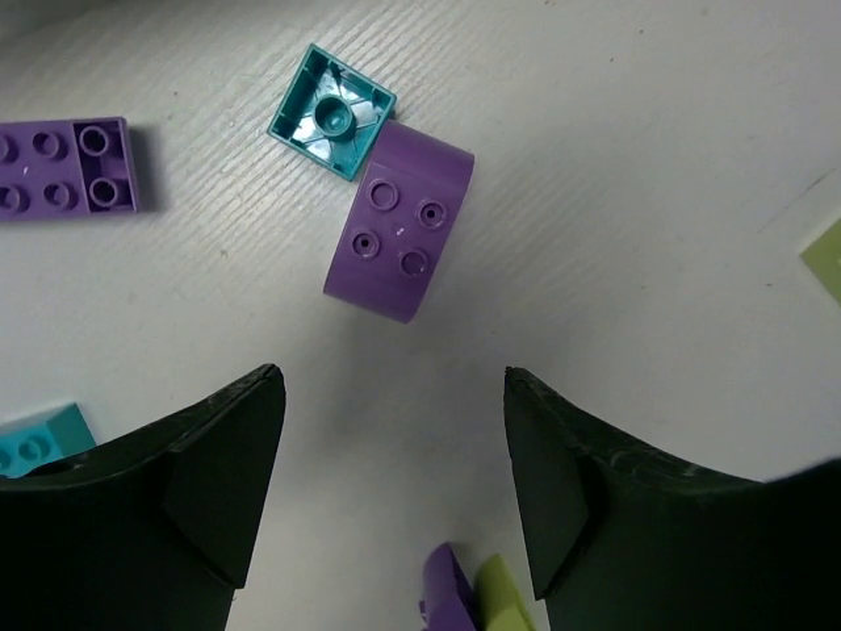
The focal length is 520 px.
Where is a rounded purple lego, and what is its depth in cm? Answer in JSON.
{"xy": [397, 224], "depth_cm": 16.0}
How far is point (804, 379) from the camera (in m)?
0.22
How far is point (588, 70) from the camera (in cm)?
18.9
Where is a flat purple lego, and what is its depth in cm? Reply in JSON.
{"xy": [66, 166], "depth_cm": 17.0}
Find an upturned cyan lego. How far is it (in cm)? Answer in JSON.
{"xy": [331, 111], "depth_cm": 17.3}
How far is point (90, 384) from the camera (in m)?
0.21
